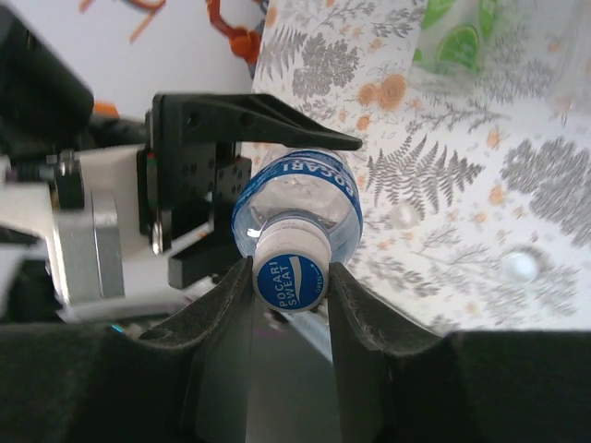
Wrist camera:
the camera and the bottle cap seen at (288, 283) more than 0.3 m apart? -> No.
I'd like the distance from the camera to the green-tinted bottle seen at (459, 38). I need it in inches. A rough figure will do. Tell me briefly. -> Looking through the camera, the green-tinted bottle seen at (459, 38) is about 14 in away.
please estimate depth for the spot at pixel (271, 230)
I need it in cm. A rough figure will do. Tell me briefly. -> The camera is separated from the spot at pixel (271, 230) by 15 cm.
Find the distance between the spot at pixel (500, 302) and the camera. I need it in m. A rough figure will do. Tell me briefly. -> The camera is separated from the spot at pixel (500, 302) by 0.36 m.
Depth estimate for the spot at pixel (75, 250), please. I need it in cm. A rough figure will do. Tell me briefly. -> The spot at pixel (75, 250) is at a depth of 14 cm.
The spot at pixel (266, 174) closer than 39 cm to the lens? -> Yes.
